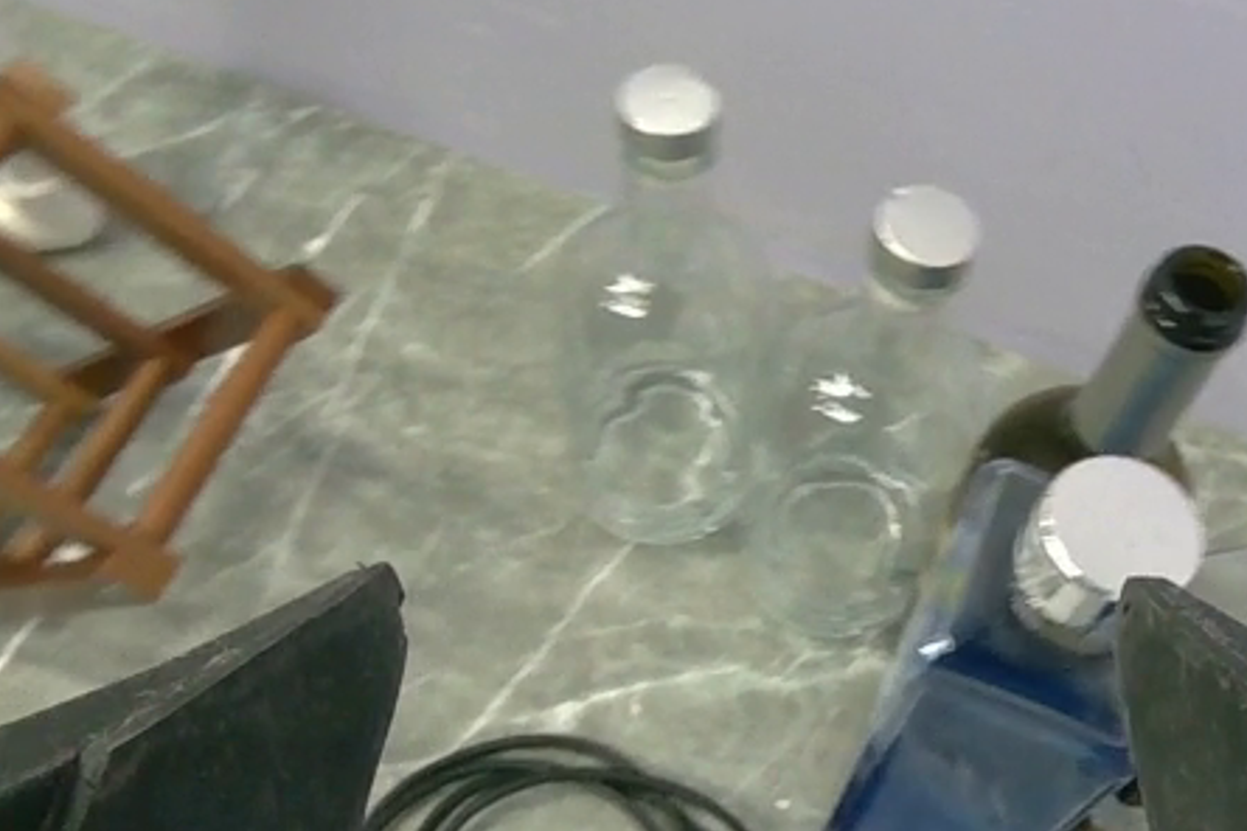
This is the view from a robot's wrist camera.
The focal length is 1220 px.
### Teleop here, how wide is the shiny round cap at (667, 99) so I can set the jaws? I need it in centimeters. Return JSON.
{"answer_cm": 3.2}

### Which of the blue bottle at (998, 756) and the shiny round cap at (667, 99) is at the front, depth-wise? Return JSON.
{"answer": "blue bottle"}

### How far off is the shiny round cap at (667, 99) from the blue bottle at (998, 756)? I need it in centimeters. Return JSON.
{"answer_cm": 22.9}

